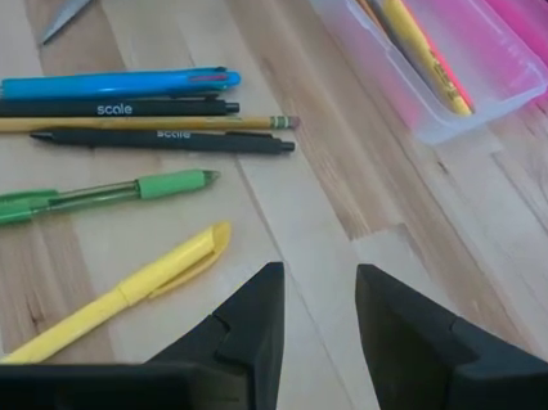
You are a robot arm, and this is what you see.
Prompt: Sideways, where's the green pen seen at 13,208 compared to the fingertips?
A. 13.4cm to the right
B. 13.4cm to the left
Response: B. 13.4cm to the left

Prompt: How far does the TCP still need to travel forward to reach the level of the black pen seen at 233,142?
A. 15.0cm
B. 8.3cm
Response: A. 15.0cm

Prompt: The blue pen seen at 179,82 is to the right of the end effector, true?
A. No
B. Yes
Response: A. No

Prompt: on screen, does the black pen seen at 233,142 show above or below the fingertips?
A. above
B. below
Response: A. above

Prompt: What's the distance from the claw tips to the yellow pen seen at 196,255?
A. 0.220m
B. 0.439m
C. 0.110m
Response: C. 0.110m

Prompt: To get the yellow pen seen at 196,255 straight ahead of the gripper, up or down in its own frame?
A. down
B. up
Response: A. down

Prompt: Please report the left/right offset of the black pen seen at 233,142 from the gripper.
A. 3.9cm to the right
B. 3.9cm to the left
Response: B. 3.9cm to the left

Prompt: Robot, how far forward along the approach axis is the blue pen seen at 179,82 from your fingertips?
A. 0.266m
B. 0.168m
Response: B. 0.168m

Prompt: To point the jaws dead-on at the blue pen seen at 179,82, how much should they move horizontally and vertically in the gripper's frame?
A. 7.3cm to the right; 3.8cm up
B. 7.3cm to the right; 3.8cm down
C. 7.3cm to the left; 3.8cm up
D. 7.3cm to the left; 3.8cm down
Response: C. 7.3cm to the left; 3.8cm up

